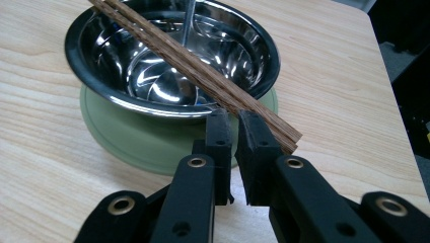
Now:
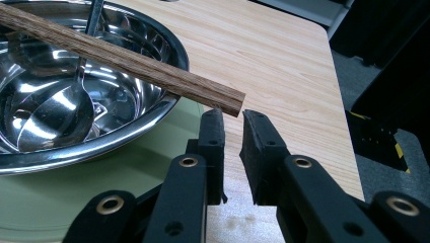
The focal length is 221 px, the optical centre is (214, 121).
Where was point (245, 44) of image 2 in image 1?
[296, 30]
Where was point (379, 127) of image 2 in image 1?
[411, 115]
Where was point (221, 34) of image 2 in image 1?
[273, 22]
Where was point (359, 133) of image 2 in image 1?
hidden
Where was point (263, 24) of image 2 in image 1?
[308, 11]
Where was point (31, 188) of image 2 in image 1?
[163, 140]
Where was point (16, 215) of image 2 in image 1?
[160, 157]
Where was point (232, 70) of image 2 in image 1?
[289, 54]
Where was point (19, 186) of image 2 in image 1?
[155, 139]
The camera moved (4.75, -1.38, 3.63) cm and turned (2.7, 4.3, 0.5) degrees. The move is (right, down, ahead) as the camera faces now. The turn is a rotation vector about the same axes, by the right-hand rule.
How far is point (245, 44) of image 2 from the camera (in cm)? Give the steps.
Match in image 1: (296, 30)
Lens distortion: small
With the camera's turn undone = (296, 30) rotated by (-2.7, -4.3, -0.5) degrees = (276, 43)
Disparity in x = 276 − 245 = 31 px
Pixels from centre = 276 − 214 = 62 px
Depth = (focal length × move right − pixels from centre × move ahead) ÷ disparity = (221 × 4.75 − 62 × 3.63) ÷ 31 = (1049.75 − 225.06) ÷ 31 = 824.69 ÷ 31 = 26.6 cm
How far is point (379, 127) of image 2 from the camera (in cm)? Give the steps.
Match in image 1: (411, 115)
Lens distortion: small
With the camera's turn undone = (411, 115) rotated by (-2.7, -4.3, -0.5) degrees = (383, 124)
Disparity in x = 383 − 379 = 4 px, too small to triangulate
Depth by eye ≈ 108.0 cm
